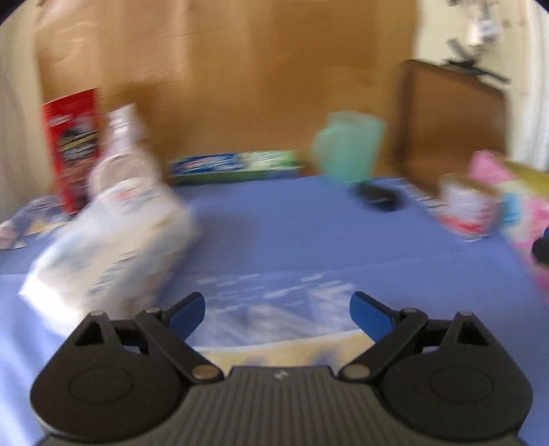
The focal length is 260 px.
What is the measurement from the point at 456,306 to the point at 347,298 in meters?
0.092

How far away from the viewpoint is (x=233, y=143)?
431 mm

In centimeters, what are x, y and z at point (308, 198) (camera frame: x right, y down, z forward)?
(3.4, -4.8, 32.1)

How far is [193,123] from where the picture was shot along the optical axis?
1.324ft

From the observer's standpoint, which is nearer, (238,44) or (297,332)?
(297,332)

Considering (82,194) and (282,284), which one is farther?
(82,194)

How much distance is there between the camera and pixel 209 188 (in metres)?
0.357

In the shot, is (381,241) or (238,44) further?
(238,44)

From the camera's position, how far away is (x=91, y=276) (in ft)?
0.422

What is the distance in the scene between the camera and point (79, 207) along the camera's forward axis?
0.301m

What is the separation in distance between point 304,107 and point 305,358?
1.308 ft

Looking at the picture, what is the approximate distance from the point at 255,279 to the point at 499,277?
0.772ft

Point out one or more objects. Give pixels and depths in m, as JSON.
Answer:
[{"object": "flat blue-white printed packet", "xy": [275, 309], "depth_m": 0.174}, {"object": "blue desk", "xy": [292, 233], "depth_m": 0.254}, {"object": "red box", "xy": [74, 147], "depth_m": 0.257}]

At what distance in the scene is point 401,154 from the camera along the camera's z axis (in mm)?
427

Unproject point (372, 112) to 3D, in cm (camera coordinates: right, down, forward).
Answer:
(16.7, -23.0, 41.3)

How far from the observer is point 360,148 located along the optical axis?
1.150 feet

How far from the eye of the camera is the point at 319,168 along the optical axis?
0.398 m

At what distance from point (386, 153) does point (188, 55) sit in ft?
1.317
